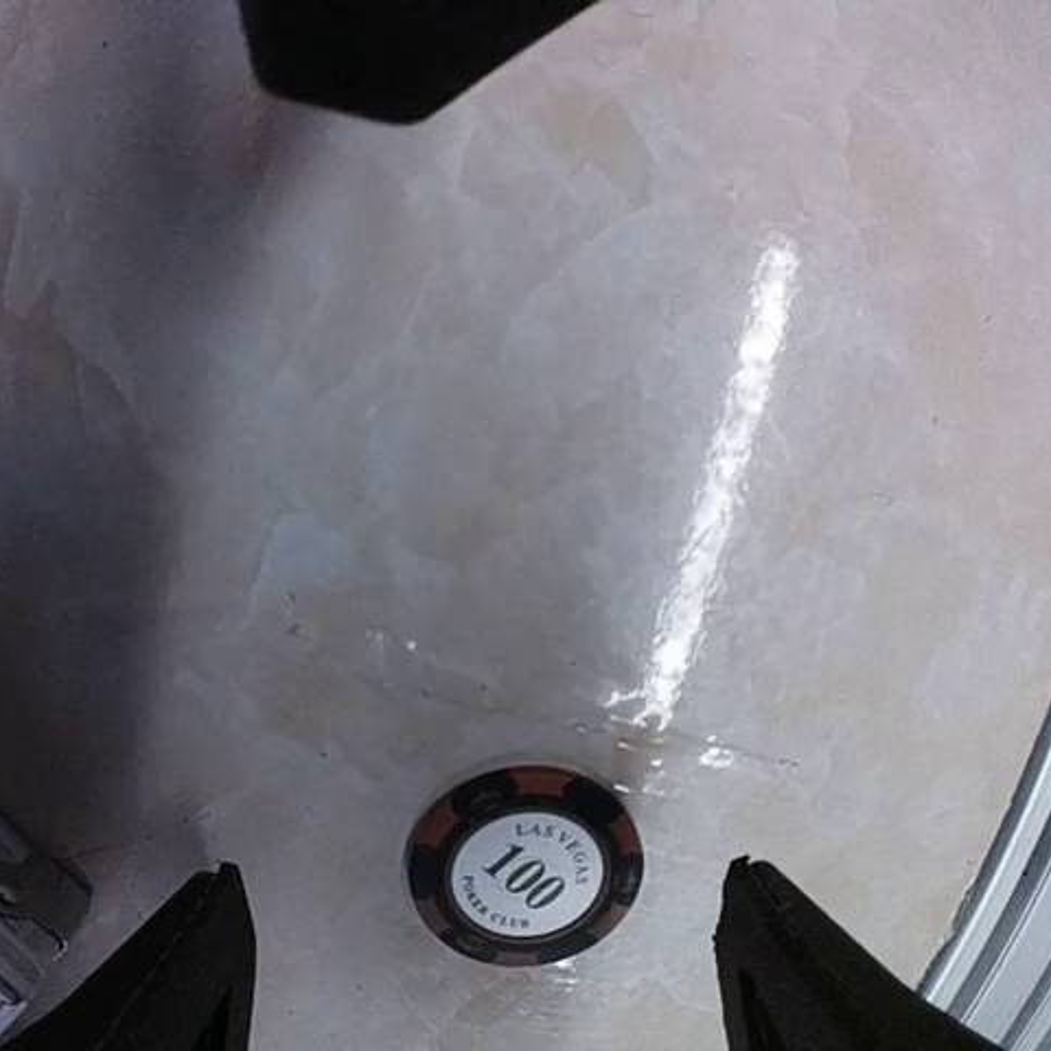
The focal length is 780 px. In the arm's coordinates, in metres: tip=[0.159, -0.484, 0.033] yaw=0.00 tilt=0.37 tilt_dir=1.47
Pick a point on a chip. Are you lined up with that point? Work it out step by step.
Chip: pixel (526, 865)
Where the gripper would land: (475, 820)
Error right in the image ≈ 0.009 m
Error up in the image ≈ -0.010 m
Image right, in the arm's axes = (cos(yaw), sin(yaw)) = (cos(0.00), sin(0.00)) = (1.000, 0.000)
Image up, in the arm's axes = (-sin(yaw), cos(yaw)) = (0.000, 1.000)
Move = error right × image right + error up × image up = 0.009 × (1.000, 0.000) + (-0.010) × (0.000, 1.000) = (0.009, -0.010) m
New position = tip + move = (0.159, -0.484) + (0.009, -0.010) = (0.168, -0.494) m
Length of the move = √(0.009² + (-0.010)²) = 0.013 m
Lined up (within 0.02 m)? 0.013 < 0.02, so yes
